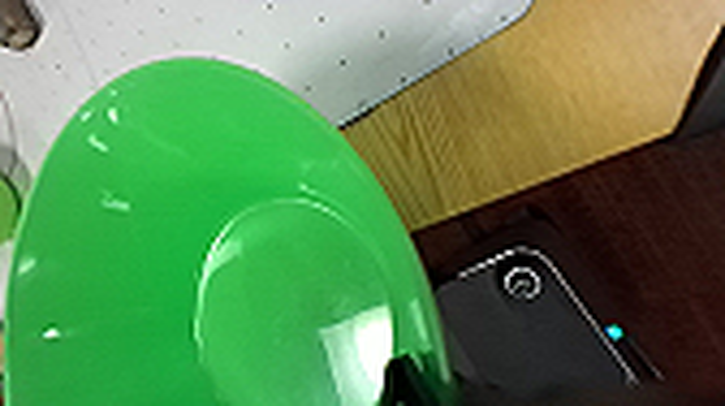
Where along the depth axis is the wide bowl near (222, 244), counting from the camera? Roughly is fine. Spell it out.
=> eight inches
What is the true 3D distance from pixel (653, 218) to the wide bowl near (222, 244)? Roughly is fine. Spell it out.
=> thirty-five inches
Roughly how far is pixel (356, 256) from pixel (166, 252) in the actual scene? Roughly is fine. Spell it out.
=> four inches
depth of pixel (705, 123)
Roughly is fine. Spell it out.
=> five inches
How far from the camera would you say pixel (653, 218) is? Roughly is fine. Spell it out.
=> thirty-one inches
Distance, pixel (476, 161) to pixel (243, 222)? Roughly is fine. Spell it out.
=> four inches
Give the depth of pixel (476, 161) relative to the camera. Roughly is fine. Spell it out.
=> seven inches
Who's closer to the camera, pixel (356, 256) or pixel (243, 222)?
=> pixel (356, 256)
